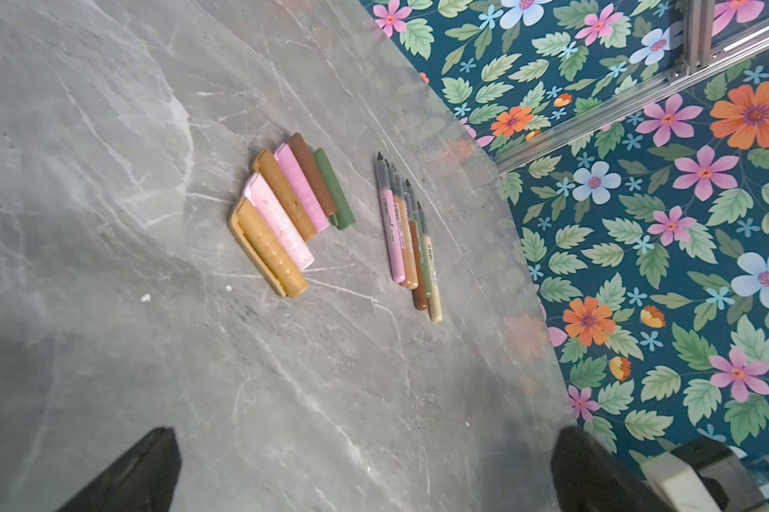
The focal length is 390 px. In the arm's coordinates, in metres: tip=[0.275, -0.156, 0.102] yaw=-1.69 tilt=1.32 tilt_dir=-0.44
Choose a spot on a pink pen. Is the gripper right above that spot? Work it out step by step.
Pink pen: at (394, 237)
Spot straight below the gripper: (157, 496)
Gap right in the image ≈ 0.137 m
Gap up in the image ≈ 0.189 m
Image right, in the arm's axes = (cos(yaw), sin(yaw)) = (cos(-1.69), sin(-1.69)) = (-0.119, -0.993)
Image up, in the arm's axes = (-sin(yaw), cos(yaw)) = (0.993, -0.119)
Move = gap right × image right + gap up × image up = 0.137 × (-0.119, -0.993) + 0.189 × (0.993, -0.119) = (0.171, -0.159) m
Goal = tip + move = (0.275, -0.156) + (0.171, -0.159) = (0.446, -0.315) m
Length of the move = √(0.171² + (-0.159)²) = 0.233 m
Lined up (within 0.02 m)? 0.233 ≥ 0.02, so no
